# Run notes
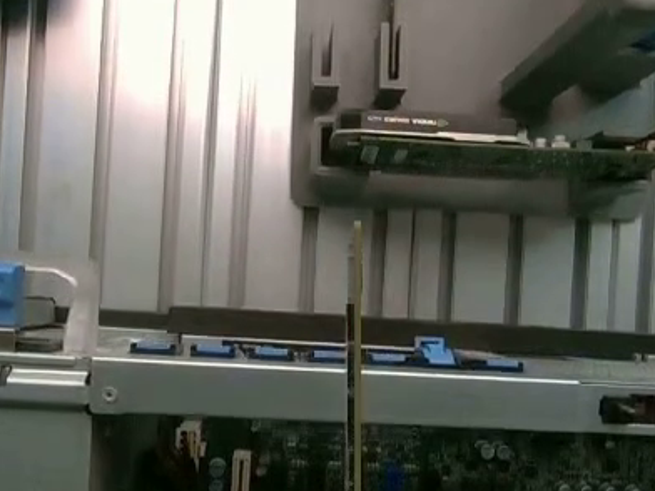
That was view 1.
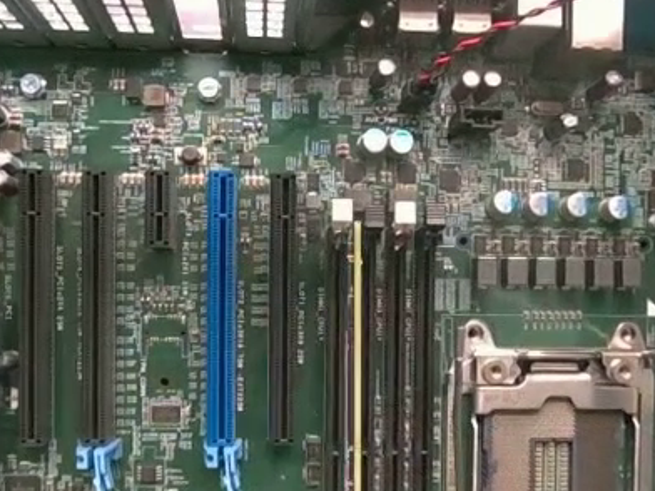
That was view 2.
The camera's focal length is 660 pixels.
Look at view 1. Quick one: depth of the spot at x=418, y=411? 204mm
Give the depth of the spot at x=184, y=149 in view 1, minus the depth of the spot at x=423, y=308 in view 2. 147mm
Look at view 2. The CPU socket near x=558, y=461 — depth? 227mm
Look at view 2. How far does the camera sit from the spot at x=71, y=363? 215mm
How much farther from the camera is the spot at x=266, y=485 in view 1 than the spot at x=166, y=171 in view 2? 127mm
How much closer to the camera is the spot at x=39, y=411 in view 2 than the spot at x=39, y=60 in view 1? 163mm
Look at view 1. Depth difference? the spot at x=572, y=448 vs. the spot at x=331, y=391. 155mm
